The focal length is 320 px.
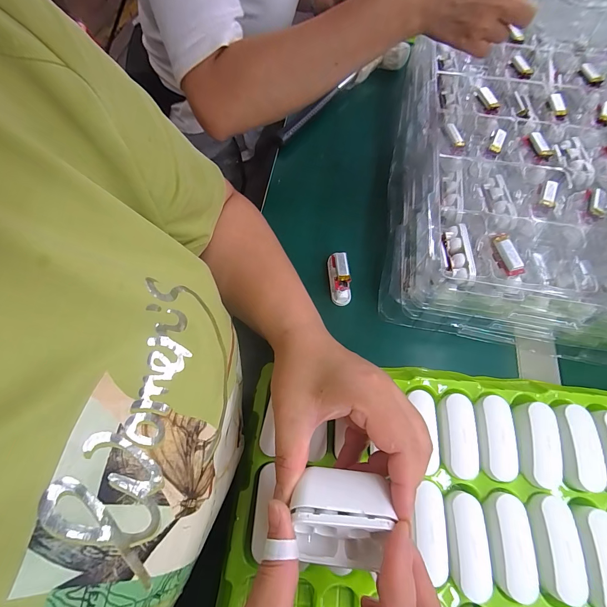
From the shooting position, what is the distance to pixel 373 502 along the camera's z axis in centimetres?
19.4

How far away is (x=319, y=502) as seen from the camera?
0.637 ft

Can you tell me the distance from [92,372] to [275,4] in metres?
0.55

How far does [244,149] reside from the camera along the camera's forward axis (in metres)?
0.59

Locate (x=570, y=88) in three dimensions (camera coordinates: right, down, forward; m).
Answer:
(0.306, -0.247, 0.368)

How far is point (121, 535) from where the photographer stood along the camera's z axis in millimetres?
162

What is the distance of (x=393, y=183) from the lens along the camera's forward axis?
41.1 centimetres

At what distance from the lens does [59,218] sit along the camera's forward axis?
156mm

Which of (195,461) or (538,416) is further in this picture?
(538,416)

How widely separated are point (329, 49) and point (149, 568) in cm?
42.3

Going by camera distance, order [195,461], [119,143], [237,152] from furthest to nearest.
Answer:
[237,152] > [195,461] > [119,143]

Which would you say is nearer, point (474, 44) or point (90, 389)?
point (90, 389)

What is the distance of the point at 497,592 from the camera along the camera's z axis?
0.24 metres

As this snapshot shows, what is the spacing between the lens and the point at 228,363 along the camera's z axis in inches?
9.31

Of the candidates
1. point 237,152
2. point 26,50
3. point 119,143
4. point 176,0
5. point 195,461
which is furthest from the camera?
point 237,152

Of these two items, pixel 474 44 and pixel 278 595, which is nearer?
pixel 278 595

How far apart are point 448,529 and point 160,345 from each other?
252mm

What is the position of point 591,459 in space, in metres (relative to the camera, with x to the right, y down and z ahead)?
(0.228, 0.123, 0.253)

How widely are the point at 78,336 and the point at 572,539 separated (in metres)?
0.36

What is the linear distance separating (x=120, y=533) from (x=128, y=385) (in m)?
0.07

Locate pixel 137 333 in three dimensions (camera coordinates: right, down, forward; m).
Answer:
(-0.096, 0.017, 0.186)

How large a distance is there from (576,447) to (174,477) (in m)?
0.31

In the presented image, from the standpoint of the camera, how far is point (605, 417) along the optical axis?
27.0 cm
